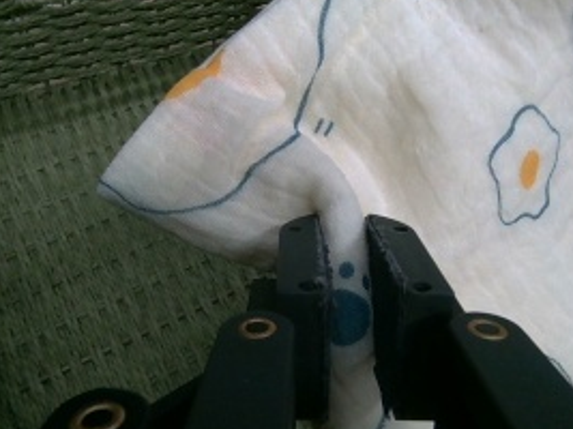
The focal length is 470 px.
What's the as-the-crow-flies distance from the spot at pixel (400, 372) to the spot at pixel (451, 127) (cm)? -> Roughly 5.8 centimetres in a straight line.
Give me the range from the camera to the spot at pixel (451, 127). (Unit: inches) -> It's roughly 4.1 inches from the lens.
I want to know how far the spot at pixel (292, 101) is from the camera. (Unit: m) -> Close to 0.099 metres.
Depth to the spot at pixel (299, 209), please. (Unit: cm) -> Roughly 9.5 centimetres from the viewpoint.
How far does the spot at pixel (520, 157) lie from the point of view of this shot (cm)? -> Around 11.0 centimetres.
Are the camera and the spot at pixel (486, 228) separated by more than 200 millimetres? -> no
